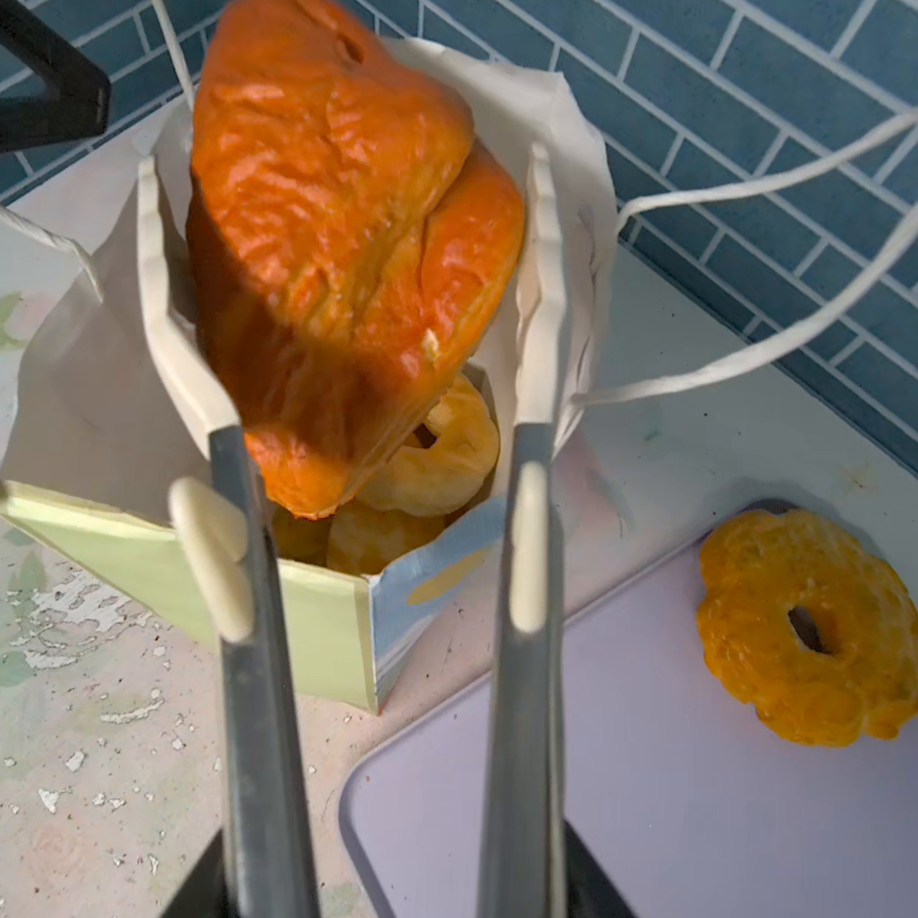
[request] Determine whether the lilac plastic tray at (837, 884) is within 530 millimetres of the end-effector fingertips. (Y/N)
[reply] Y
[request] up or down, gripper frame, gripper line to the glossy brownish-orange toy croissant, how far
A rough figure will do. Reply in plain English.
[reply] From the hand camera's perspective, the glossy brownish-orange toy croissant is offset from the gripper centerline by 79 millimetres up.
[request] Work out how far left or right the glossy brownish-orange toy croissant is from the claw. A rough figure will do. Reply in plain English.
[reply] Measured left/right from the fingertips, the glossy brownish-orange toy croissant sits 3 millimetres to the left.
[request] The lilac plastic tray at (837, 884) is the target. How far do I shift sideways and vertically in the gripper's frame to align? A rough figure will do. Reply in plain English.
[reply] In the gripper's own frame, pointing the fingers straight at the lilac plastic tray at (837, 884) calls for a shift of 274 millimetres to the right and 269 millimetres down.
